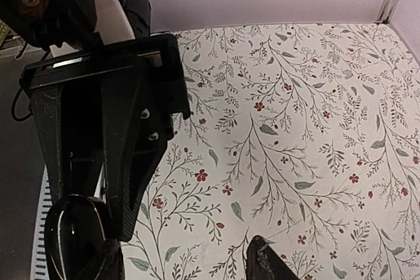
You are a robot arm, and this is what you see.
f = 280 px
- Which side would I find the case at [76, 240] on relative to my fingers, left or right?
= left
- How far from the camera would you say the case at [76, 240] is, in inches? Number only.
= 3.6
